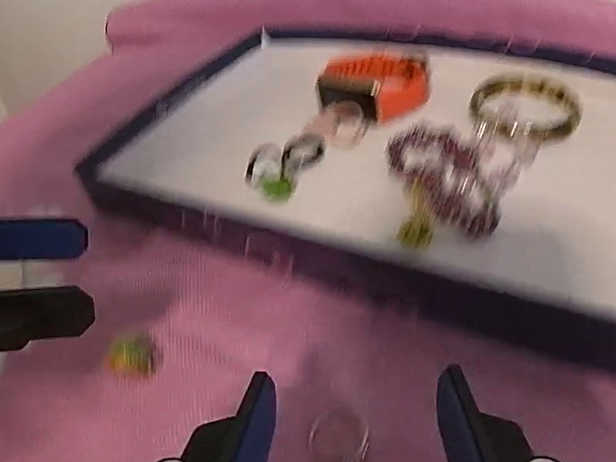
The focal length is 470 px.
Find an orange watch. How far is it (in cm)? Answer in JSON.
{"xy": [387, 87], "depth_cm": 23.8}
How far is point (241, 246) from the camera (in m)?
0.187
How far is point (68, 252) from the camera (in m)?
0.166
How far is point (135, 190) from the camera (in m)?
0.200
